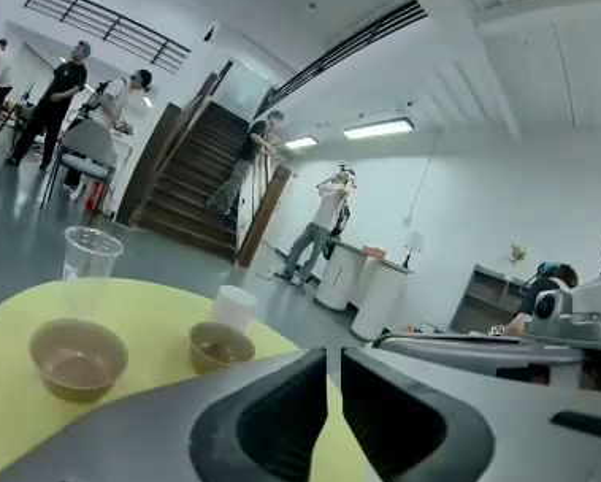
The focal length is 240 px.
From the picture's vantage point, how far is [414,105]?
240.1cm

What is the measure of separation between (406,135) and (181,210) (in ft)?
10.29

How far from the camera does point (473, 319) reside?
1592 millimetres

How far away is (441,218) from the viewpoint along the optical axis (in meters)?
2.23

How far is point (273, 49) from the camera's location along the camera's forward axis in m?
5.80

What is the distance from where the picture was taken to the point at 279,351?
0.53 meters

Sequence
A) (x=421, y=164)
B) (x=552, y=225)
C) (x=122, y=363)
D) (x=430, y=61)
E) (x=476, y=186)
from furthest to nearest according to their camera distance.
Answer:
(x=421, y=164), (x=476, y=186), (x=430, y=61), (x=552, y=225), (x=122, y=363)

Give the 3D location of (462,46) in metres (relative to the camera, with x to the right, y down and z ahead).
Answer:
(1.122, -1.415, 1.192)

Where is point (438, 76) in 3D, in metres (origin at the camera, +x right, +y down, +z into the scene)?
(1.295, -1.605, 1.803)

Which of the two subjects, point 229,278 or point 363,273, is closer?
point 229,278

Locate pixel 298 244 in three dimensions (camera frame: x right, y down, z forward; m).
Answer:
(-0.023, 0.051, 3.083)

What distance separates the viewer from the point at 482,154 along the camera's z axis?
1982 millimetres

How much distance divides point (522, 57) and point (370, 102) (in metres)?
1.91

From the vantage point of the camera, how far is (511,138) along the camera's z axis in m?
1.73

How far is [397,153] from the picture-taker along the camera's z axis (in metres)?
3.04

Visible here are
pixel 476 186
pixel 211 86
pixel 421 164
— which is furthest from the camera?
pixel 211 86

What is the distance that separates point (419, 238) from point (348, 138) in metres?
2.76

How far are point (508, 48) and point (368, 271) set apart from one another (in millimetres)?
2567

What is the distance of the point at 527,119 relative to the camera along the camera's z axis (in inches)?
61.42

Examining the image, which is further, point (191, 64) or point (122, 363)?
point (191, 64)

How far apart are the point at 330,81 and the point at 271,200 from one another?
1.71m

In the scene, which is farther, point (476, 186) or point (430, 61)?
point (476, 186)

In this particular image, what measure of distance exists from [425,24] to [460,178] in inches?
60.37
